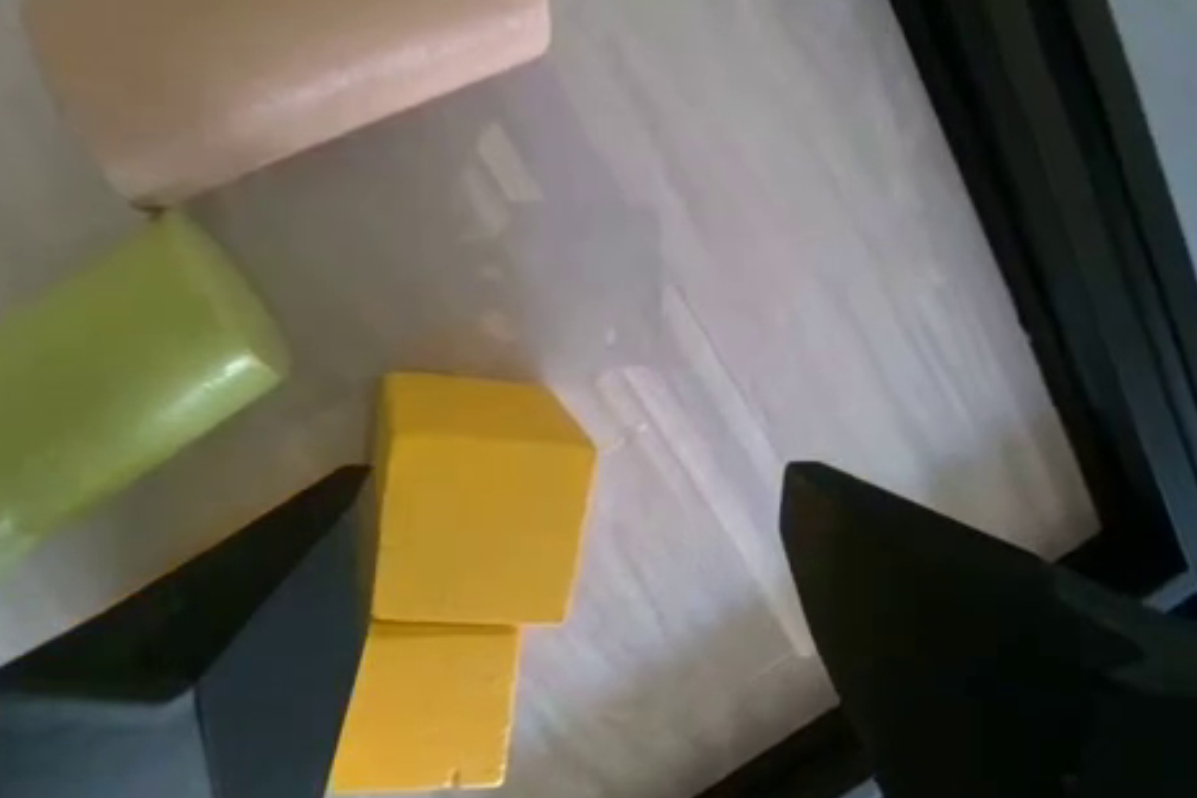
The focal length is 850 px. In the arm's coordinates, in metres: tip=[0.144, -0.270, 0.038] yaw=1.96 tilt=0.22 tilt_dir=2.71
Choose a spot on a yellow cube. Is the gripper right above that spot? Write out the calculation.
Yellow cube: at (478, 498)
Going straight down, the gripper lands at: (549, 479)
Error right in the picture: about -0.011 m
Error up in the picture: about -0.002 m
Picture right, in the arm's axes = (cos(yaw), sin(yaw)) = (cos(1.96), sin(1.96)) = (-0.379, 0.925)
Picture up, in the arm's axes = (-sin(yaw), cos(yaw)) = (-0.925, -0.379)
Move = error right * picture right + error up * picture up = -0.011 * (-0.379, 0.925) + (-0.002) * (-0.925, -0.379) = (0.006, -0.009) m
Goal = tip + move = (0.144, -0.270) + (0.006, -0.009) = (0.150, -0.279) m
Distance to move = sqrt(0.006^2 + (-0.009)^2) = 0.011 m
Lined up (within 0.02 m)? 0.011 < 0.02, so yes
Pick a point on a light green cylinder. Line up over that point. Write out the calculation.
Light green cylinder: at (34, 449)
Going straight down, the gripper lands at: (549, 479)
Error right in the picture: about -0.071 m
Error up in the picture: about 0.007 m
Picture right, in the arm's axes = (cos(yaw), sin(yaw)) = (cos(1.96), sin(1.96)) = (-0.379, 0.925)
Picture up, in the arm's axes = (-sin(yaw), cos(yaw)) = (-0.925, -0.379)
Move = error right * picture right + error up * picture up = -0.071 * (-0.379, 0.925) + 0.007 * (-0.925, -0.379) = (0.020, -0.068) m
Goal = tip + move = (0.144, -0.270) + (0.020, -0.068) = (0.164, -0.338) m
Distance to move = sqrt(0.020^2 + (-0.068)^2) = 0.071 m
Already lined up (within 0.02 m)? 0.071 >= 0.02, so no
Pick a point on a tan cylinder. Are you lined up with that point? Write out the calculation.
Tan cylinder: at (281, 40)
Going straight down, the gripper lands at: (549, 479)
Error right in the picture: about -0.036 m
Error up in the picture: about 0.060 m
Picture right, in the arm's axes = (cos(yaw), sin(yaw)) = (cos(1.96), sin(1.96)) = (-0.379, 0.925)
Picture up, in the arm's axes = (-sin(yaw), cos(yaw)) = (-0.925, -0.379)
Move = error right * picture right + error up * picture up = -0.036 * (-0.379, 0.925) + 0.060 * (-0.925, -0.379) = (-0.042, -0.056) m
Goal = tip + move = (0.144, -0.270) + (-0.042, -0.056) = (0.102, -0.326) m
Distance to move = sqrt((-0.042)^2 + (-0.056)^2) = 0.070 m
Lined up (within 0.02 m)? 0.070 >= 0.02, so no
